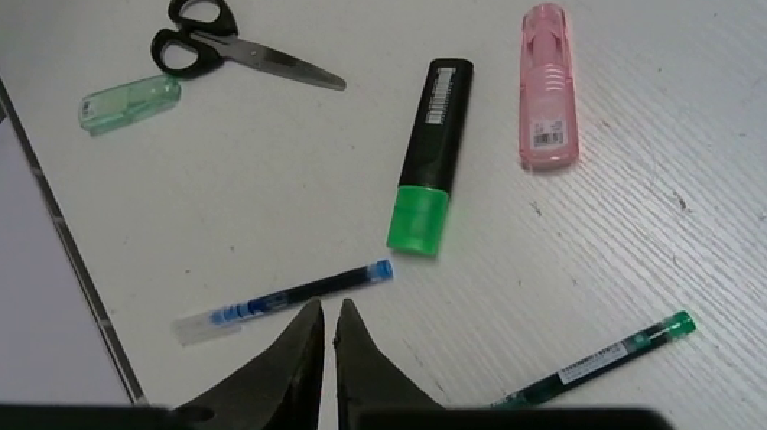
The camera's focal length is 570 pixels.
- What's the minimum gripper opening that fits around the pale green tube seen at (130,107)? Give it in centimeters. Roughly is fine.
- 3 cm
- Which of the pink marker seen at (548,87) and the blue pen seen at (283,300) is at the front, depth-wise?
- That would be the pink marker.
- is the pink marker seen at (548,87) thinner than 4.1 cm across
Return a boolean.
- true
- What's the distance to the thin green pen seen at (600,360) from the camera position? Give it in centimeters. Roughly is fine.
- Somewhere near 24 cm.
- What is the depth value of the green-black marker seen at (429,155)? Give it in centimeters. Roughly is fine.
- 29 cm, roughly.
